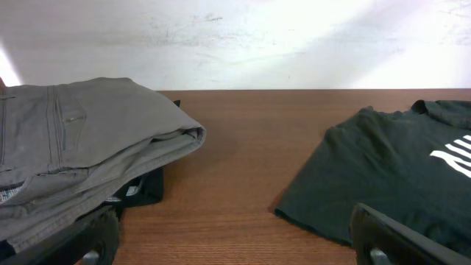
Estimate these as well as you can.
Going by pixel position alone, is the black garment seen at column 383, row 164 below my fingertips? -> No.
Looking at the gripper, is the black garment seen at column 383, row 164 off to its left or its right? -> Looks like right.
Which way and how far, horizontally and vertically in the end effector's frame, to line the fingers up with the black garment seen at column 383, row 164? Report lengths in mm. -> Shift 222 millimeters to the right and 127 millimeters down.
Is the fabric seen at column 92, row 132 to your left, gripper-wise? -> yes
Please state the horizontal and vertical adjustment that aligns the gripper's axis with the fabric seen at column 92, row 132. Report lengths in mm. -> To center the fabric seen at column 92, row 132 on the tool axis, the gripper moves 184 millimeters to the left and 61 millimeters down.
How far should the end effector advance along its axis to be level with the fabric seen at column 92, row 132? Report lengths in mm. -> 203 millimeters or so.
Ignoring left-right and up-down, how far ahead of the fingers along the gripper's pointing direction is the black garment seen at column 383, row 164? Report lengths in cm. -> 22.9 centimeters.
